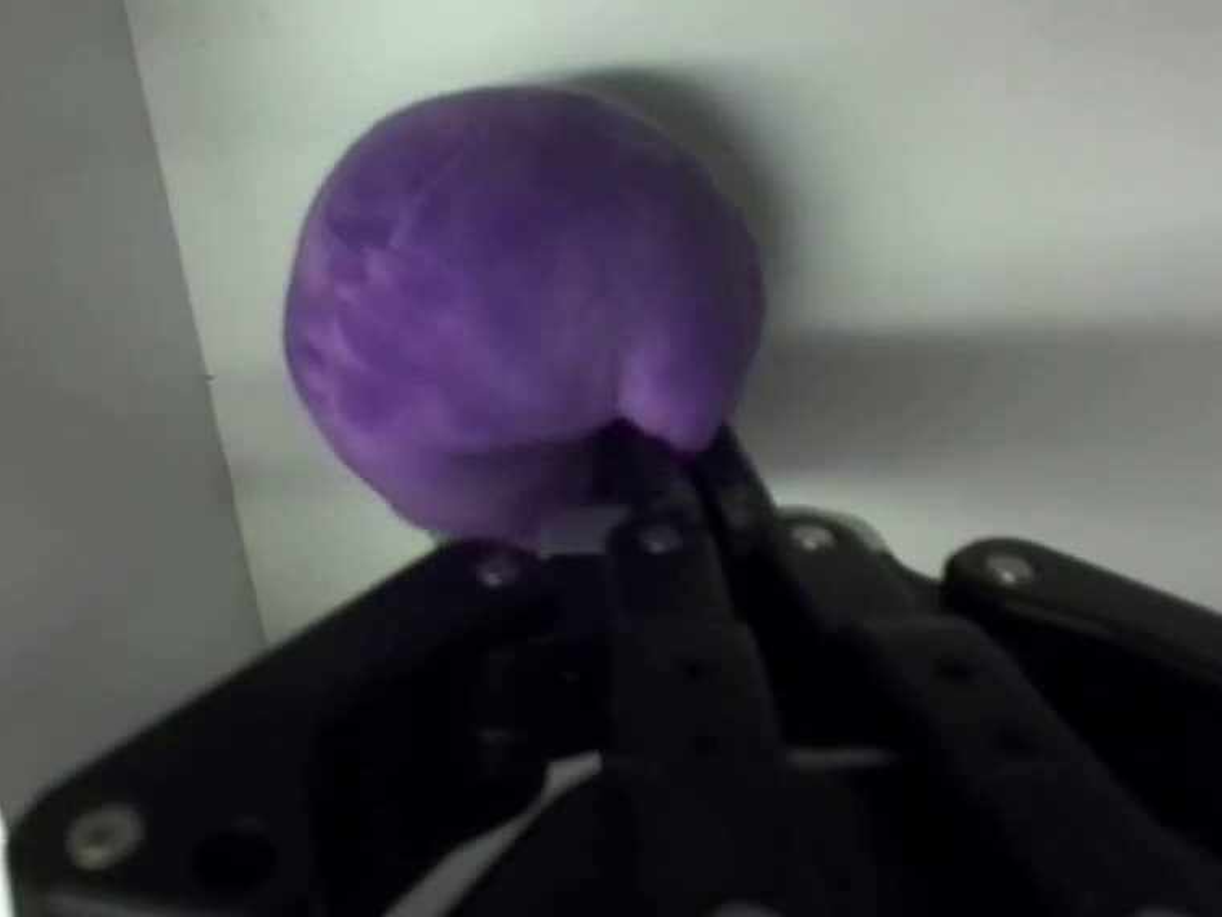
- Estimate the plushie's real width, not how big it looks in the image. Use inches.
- 2.4 inches
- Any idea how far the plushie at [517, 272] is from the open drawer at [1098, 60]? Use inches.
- 4.1 inches
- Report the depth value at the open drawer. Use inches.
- 7.2 inches
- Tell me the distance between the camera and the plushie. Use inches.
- 5.8 inches
